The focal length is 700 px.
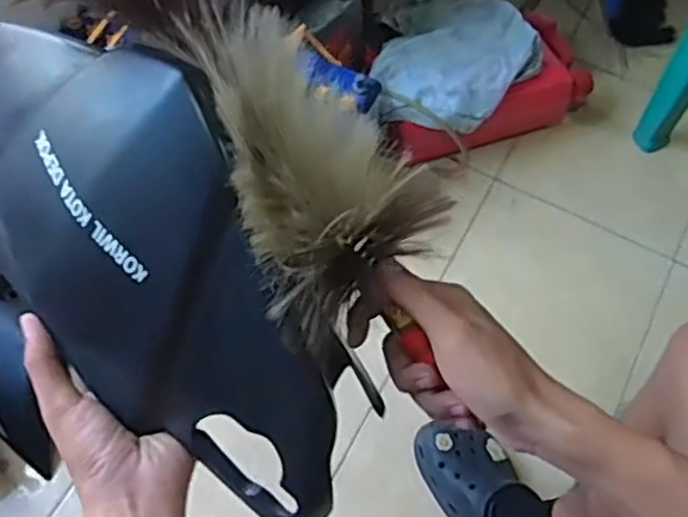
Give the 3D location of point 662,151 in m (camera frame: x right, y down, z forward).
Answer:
(0.540, -0.182, 1.174)

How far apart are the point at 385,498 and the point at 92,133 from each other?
2.349ft

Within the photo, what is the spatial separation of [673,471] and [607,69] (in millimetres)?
1048

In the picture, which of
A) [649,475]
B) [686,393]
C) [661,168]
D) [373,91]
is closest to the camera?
[649,475]

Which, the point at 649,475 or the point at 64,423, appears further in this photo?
the point at 64,423

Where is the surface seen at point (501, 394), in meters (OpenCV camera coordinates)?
(0.085, 0.073, 0.384)

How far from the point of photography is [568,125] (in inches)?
47.31

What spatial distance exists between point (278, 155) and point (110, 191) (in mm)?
93

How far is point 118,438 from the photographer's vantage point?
43.6 cm

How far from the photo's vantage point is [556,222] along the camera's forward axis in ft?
3.793

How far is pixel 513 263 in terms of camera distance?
1.150m

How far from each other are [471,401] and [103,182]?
0.774ft

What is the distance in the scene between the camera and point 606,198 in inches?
45.56

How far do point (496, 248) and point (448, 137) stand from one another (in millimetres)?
207

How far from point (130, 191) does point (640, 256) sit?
95.2 cm

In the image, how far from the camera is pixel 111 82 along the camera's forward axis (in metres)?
0.378

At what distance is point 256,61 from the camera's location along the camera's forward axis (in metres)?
0.383

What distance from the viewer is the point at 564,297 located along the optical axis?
1.129 metres

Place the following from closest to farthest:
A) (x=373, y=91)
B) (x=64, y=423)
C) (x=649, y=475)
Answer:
(x=649, y=475)
(x=64, y=423)
(x=373, y=91)

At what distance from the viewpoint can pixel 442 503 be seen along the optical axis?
92.1 cm

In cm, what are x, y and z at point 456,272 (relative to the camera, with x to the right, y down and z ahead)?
(18.3, 2.3, 114.2)

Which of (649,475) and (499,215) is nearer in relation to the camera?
(649,475)
